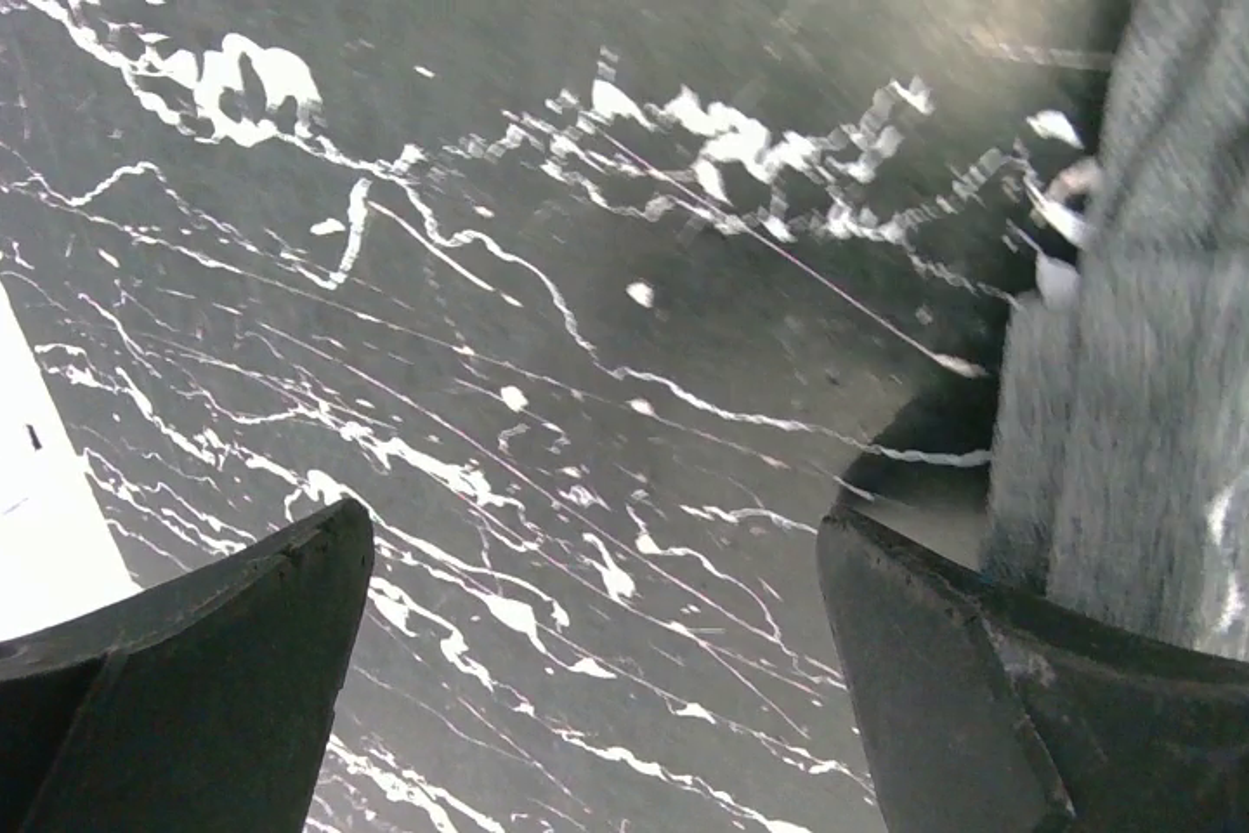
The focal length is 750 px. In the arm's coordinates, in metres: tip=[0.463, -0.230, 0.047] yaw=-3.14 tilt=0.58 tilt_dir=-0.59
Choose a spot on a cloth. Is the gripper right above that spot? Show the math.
Cloth: pixel (1171, 476)
Going straight down, the gripper lands at: (653, 443)
Error right in the picture: about 0.088 m
Error up in the picture: about 0.031 m (measured in the arm's xy plane; from this camera angle, the point appears below the landing spot)
Picture right, in the arm's axes = (cos(yaw), sin(yaw)) = (cos(-3.14), sin(-3.14)) = (-1.000, -0.002)
Picture up, in the arm's axes = (-sin(yaw), cos(yaw)) = (0.002, -1.000)
Move = error right * picture right + error up * picture up = 0.088 * (-1.000, -0.002) + 0.031 * (0.002, -1.000) = (-0.088, -0.031) m
Target = tip + move = (0.463, -0.230) + (-0.088, -0.031) = (0.375, -0.261) m
Length of the move = sqrt((-0.088)^2 + (-0.031)^2) = 0.093 m
Lined up (within 0.02 m)? 0.093 >= 0.02, so no
